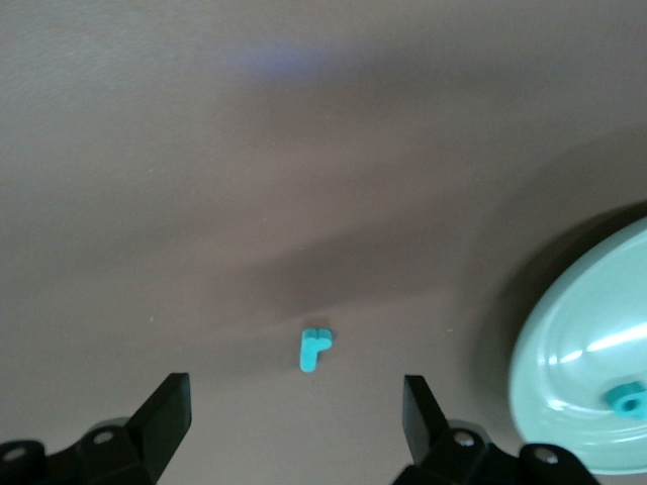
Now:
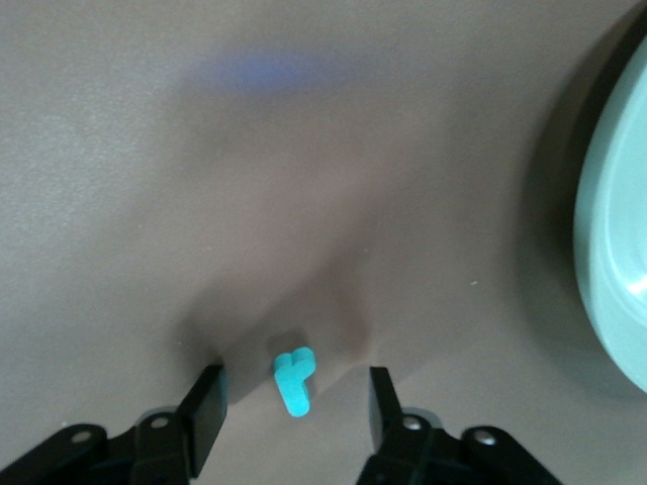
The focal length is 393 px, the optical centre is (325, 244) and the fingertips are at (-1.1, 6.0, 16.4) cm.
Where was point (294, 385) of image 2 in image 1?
[311, 351]
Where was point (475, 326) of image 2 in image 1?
[437, 357]
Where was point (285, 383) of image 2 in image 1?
[306, 348]
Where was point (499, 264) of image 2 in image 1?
[471, 326]
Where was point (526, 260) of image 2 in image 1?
[487, 331]
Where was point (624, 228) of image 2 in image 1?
[555, 334]
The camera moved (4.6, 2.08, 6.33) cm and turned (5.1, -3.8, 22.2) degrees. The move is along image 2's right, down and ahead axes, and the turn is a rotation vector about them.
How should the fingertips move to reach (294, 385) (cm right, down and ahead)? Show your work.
In image 1: (311, 351)
Lens distortion: small
Without the rotation = (311, 351) rotated by (-5.1, 3.8, -22.2) degrees = (386, 381)
Parallax in x = 386 − 294 = 92 px
Pixels from centre = 386 − 325 = 61 px
Depth = (focal length × move right − pixels from centre × move ahead) ÷ parallax = (393 × 4.6 − 61 × 6.33) ÷ 92 = (1807.8 − 386.13) ÷ 92 = 1421.67 ÷ 92 = 15.5 cm
Right of the camera = (x − centre x) × depth ÷ focal length = (294 − 325) × 15.5 ÷ 393 = -1.2 cm
Down from the camera = (y − centre y) × depth ÷ focal length = (385 − 244) × 15.5 ÷ 393 = 5.6 cm
From the fingertips = (right, down, depth) − fingertips = (-1.2, 5.6, 15.5) − (-1.1, 6.0, 16.4) = (-0.1, -0.4, -0.9) cm
Between the fingers? yes
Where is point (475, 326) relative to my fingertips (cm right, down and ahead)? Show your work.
In image 1: (437, 357)
Lens distortion: small
Without the rotation = (437, 357) rotated by (-5.1, 3.8, -22.2) degrees = (512, 339)
Parallax in x = 512 − 475 = 37 px
Pixels from centre = 512 − 325 = 187 px
Depth = (focal length × move right − pixels from centre × move ahead) ÷ parallax = (393 × 4.6 − 187 × 6.33) ÷ 37 = (1807.8 − 1183.71) ÷ 37 = 624.09 ÷ 37 = 16.9 cm
Right of the camera = (x − centre x) × depth ÷ focal length = (475 − 325) × 16.9 ÷ 393 = 6.5 cm
Down from the camera = (y − centre y) × depth ÷ focal length = (326 − 244) × 16.9 ÷ 393 = 3.5 cm
From the fingertips = (right, down, depth) − fingertips = (6.5, 3.5, 16.9) − (-1.1, 6.0, 16.4) = (7.6, -2.5, 0.5) cm
Between the fingers? no
